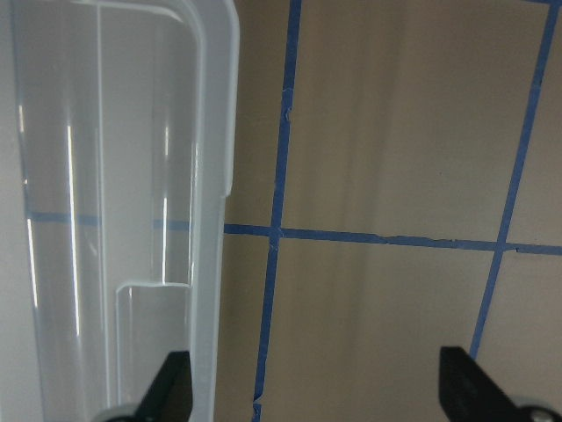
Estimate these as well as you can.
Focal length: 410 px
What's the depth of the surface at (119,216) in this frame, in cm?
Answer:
Around 38.9 cm.
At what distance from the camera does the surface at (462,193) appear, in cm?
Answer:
That's 41.2 cm.
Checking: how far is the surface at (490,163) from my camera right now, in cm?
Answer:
Around 40.5 cm.
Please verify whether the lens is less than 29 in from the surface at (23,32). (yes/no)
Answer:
yes
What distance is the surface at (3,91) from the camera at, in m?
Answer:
It's 0.350 m away.
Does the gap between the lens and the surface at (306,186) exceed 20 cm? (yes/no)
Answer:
yes
